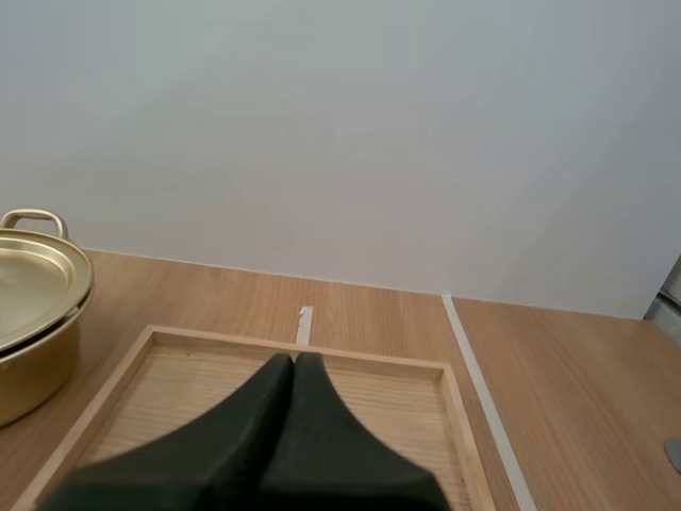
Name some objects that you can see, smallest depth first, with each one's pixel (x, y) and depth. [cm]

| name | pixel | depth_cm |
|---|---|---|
| gold metal pot | [46, 282] | 30.2 |
| gold pot lid | [44, 278] | 30.5 |
| wooden tray | [169, 377] | 31.9 |

